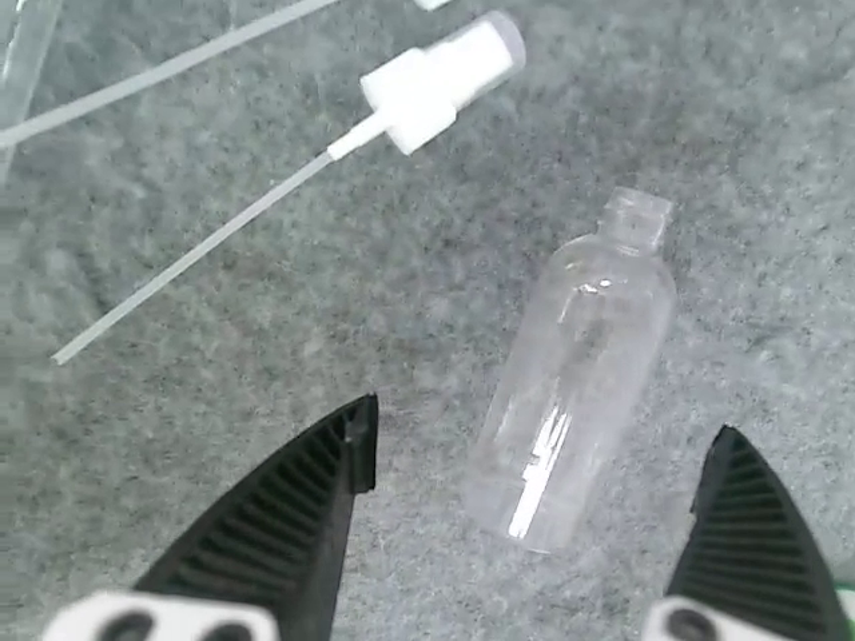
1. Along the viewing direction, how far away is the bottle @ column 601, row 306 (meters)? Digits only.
0.213
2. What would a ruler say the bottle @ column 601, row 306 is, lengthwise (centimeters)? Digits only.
13.7
